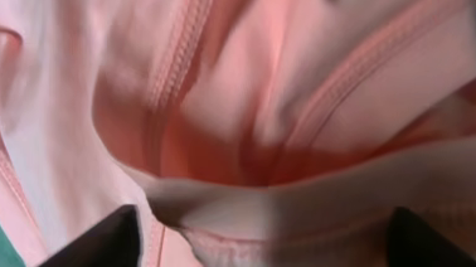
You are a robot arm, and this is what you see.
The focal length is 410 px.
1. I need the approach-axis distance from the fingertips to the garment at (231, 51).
48mm
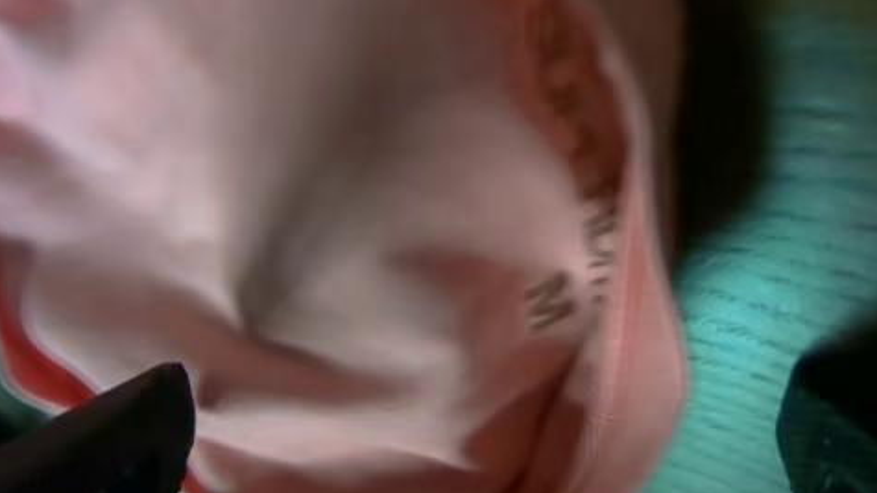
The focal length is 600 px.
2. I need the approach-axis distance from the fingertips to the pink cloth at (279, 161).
10mm
